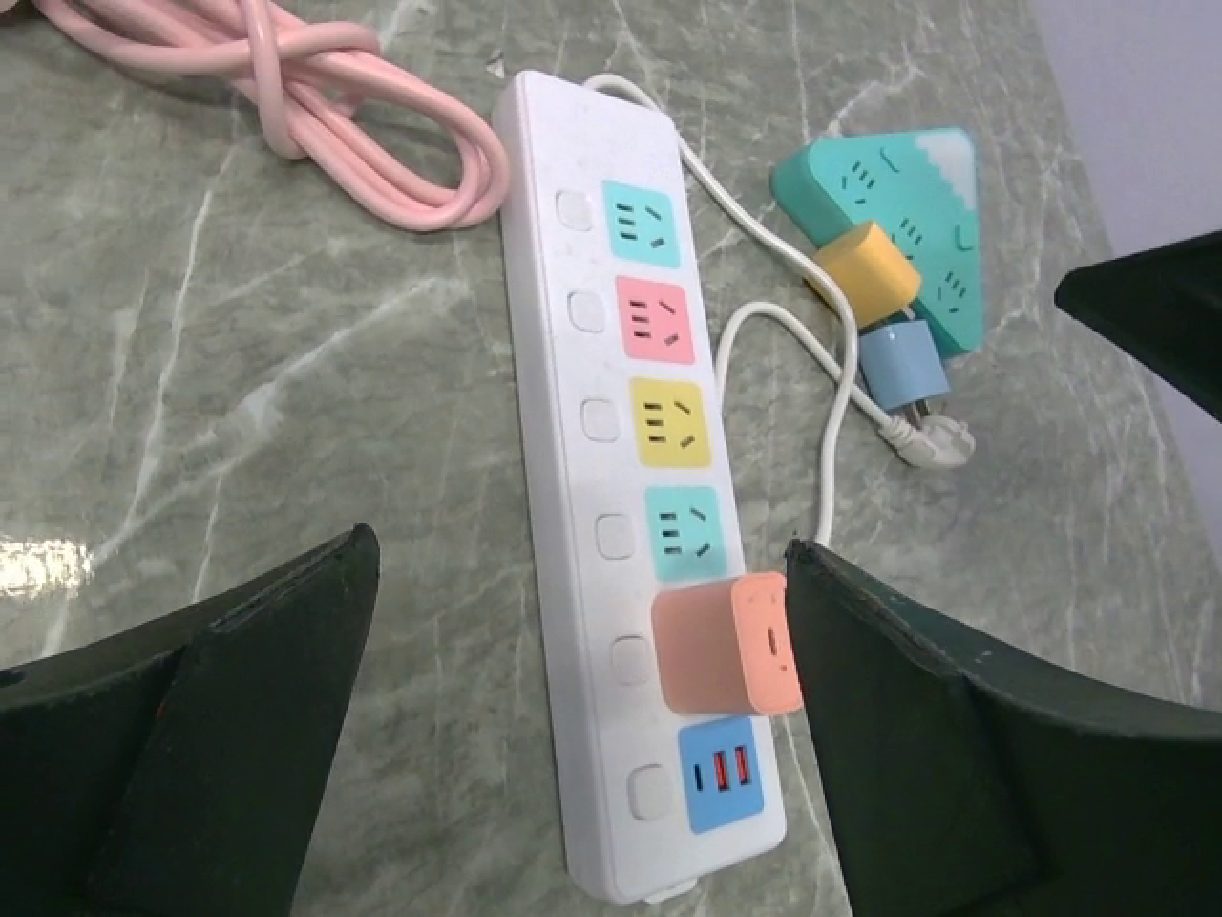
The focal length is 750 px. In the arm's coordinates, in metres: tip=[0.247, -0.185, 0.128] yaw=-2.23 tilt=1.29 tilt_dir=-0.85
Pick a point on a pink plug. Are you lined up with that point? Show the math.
Pink plug: at (718, 631)
Going straight down, the gripper lands at: (391, 618)
Gap right in the picture ≈ 0.081 m
Gap up in the picture ≈ -0.004 m
Picture right, in the arm's axes = (cos(yaw), sin(yaw)) = (cos(-2.23), sin(-2.23)) = (-0.612, -0.790)
Picture up, in the arm's axes = (-sin(yaw), cos(yaw)) = (0.790, -0.612)
Move = gap right × picture right + gap up × picture up = 0.081 × (-0.612, -0.790) + (-0.004) × (0.790, -0.612) = (-0.053, -0.062) m
Goal = tip + move = (0.247, -0.185) + (-0.053, -0.062) = (0.194, -0.247) m
Length of the move = √((-0.053)² + (-0.062)²) = 0.082 m
Lined up (within 0.02 m)? 0.082 ≥ 0.02, so no
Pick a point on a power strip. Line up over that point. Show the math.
Power strip: at (669, 793)
Going straight down, the gripper lands at: (391, 618)
Gap right in the picture ≈ 0.089 m
Gap up in the picture ≈ -0.051 m
Picture right, in the arm's axes = (cos(yaw), sin(yaw)) = (cos(-2.23), sin(-2.23)) = (-0.612, -0.790)
Picture up, in the arm's axes = (-sin(yaw), cos(yaw)) = (0.790, -0.612)
Move = gap right × picture right + gap up × picture up = 0.089 × (-0.612, -0.790) + (-0.051) × (0.790, -0.612) = (-0.095, -0.039) m
Goal = tip + move = (0.247, -0.185) + (-0.095, -0.039) = (0.152, -0.224) m
Length of the move = √((-0.095)² + (-0.039)²) = 0.103 m
Lined up before the move (within 0.02 m)? 0.103 ≥ 0.02, so no
